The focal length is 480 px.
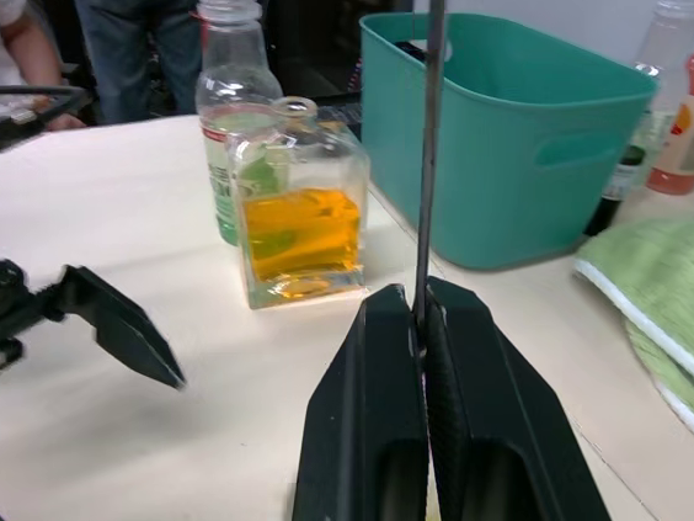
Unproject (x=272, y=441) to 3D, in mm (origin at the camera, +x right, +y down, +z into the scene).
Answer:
(-42, 102, 273)

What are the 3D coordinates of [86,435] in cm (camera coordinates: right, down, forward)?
(-14.4, 9.7, 27.1)

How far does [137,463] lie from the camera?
0.260 metres

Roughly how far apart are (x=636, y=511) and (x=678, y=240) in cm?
19.7

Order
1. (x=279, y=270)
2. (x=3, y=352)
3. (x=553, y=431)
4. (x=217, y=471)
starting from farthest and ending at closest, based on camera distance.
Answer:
(x=279, y=270)
(x=217, y=471)
(x=3, y=352)
(x=553, y=431)

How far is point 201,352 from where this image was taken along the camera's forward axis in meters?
0.322

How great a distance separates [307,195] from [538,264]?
0.720 ft

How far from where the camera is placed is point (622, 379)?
31.8 cm

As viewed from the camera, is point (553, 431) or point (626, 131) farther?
point (626, 131)

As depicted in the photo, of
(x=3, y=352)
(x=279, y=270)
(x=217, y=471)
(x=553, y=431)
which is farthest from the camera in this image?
(x=279, y=270)

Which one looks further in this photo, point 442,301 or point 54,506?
point 54,506

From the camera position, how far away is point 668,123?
1.406ft

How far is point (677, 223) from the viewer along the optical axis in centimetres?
36.0

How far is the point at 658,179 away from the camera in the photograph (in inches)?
19.72

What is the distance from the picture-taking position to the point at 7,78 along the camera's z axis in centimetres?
100.7

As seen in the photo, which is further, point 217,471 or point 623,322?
point 623,322

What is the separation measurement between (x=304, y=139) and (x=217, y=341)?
146 millimetres

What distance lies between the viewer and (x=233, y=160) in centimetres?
29.9

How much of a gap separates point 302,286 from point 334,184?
84mm

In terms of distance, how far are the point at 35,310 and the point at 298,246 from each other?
15.7 cm

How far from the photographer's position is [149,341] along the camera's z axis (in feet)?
0.680

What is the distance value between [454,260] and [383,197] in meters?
0.119

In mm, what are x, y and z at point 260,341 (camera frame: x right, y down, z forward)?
(-59, 55, 332)
